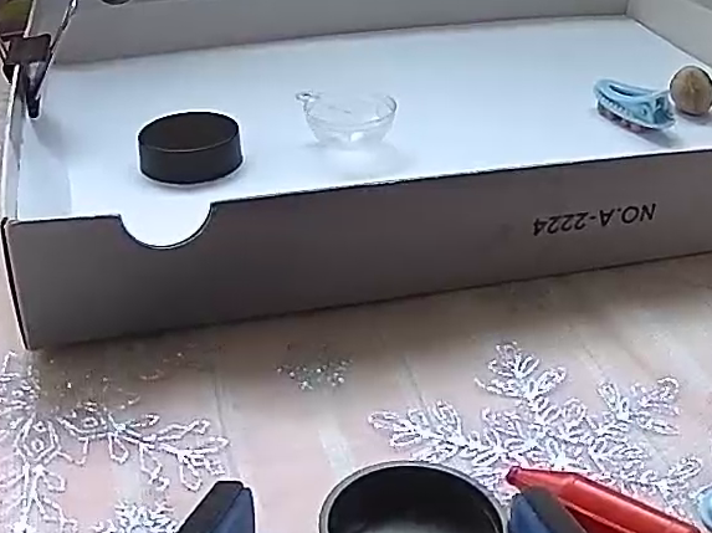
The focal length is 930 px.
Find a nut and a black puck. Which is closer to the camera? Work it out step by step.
Nut: pixel (693, 90), depth ≈ 34.4 cm
Black puck: pixel (188, 149), depth ≈ 28.4 cm
Compare the depths: 28.4 < 34.4
Closer: black puck
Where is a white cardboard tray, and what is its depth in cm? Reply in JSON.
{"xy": [457, 259], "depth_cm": 23.2}
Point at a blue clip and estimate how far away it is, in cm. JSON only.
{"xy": [633, 104], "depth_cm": 33.0}
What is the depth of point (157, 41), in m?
0.397
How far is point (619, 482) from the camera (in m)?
0.182
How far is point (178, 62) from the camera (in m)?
0.384
